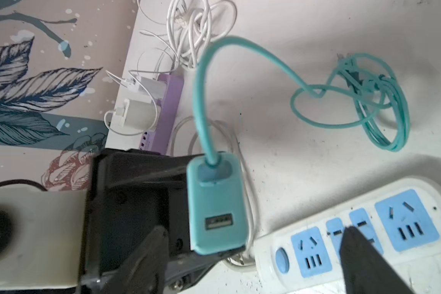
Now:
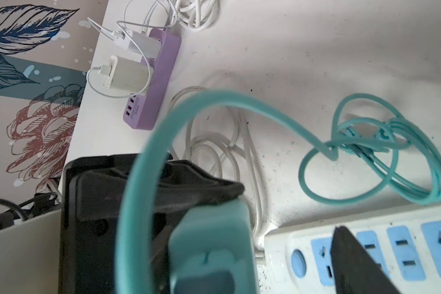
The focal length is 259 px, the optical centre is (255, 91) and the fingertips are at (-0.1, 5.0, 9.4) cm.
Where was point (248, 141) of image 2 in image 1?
[240, 158]
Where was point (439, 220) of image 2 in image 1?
[388, 197]
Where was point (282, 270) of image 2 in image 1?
[269, 268]
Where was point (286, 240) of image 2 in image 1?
[271, 239]
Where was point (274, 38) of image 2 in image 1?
[255, 67]
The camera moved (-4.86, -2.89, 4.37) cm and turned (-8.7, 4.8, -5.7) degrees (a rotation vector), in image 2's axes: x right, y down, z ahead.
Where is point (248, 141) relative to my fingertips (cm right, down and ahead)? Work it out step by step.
Match in image 1: (240, 158)
Lens distortion: small
Corrected for the turn = (240, 158) rotated by (8.7, -4.8, 5.7) degrees = (214, 115)
Parallax in x = 214 - 248 = -34 px
Pixels from centre = 214 - 255 = -41 px
Depth = (focal length * move right - pixels from centre * move ahead) / parallax = (259 * (-4.86) - (-41) * 4.37) / (-34) = (-1258.74 - (-179.17)) / (-34) = -1079.57 / (-34) = 31.8 cm
Right of the camera ~ -0.8 cm
Down from the camera ~ 5.8 cm
From the fingertips = (right, down, depth) - fingertips = (-0.8, 5.8, 31.8) - (-0.1, 5.0, 9.4) = (-0.7, 0.8, 22.4) cm
If I closed now, would that point be between the fingertips? no
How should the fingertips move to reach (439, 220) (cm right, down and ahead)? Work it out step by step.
Match in image 1: (388, 197)
Lens distortion: small
Corrected for the turn = (388, 197) rotated by (8.7, -4.8, 5.7) degrees = (348, 161)
Parallax in x = 348 - 439 = -91 px
Pixels from centre = 348 - 255 = 93 px
Depth = (focal length * move right - pixels from centre * move ahead) / parallax = (259 * (-4.86) - 93 * 4.37) / (-91) = (-1258.74 - 406.41) / (-91) = -1665.15 / (-91) = 18.3 cm
Right of the camera ~ 13.0 cm
Down from the camera ~ 8.6 cm
From the fingertips = (right, down, depth) - fingertips = (13.0, 8.6, 18.3) - (-0.1, 5.0, 9.4) = (13.1, 3.6, 8.9) cm
If I closed now, would that point be between the fingertips? no
